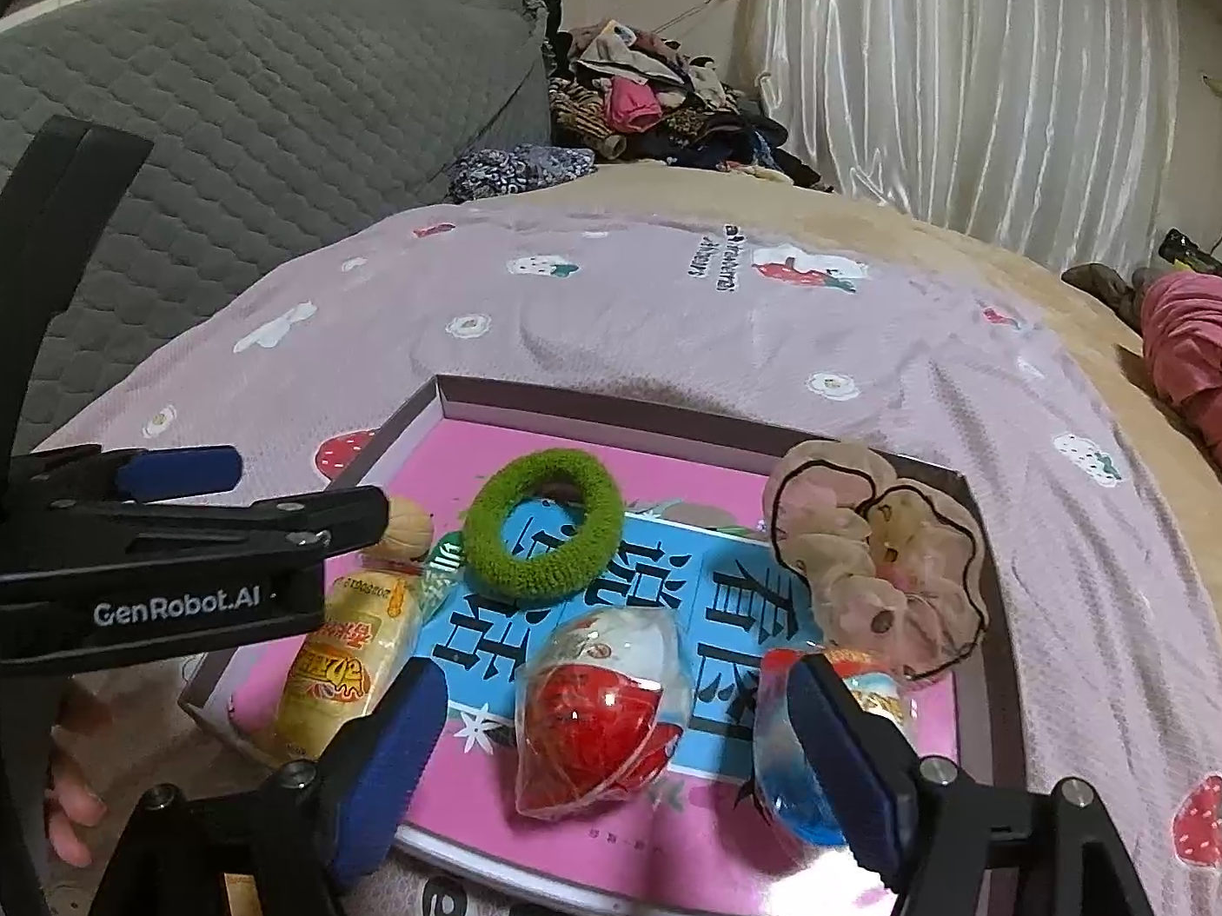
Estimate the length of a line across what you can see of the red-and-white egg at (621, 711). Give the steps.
Physical span ~ 5.2 cm
Edges: (513, 714), (691, 710)
Span in the image = sqrt((691 - 513)**2 + (714 - 710)**2) = 178 px
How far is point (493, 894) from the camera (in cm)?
13.9
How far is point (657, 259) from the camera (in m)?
0.513
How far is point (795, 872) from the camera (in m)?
0.141
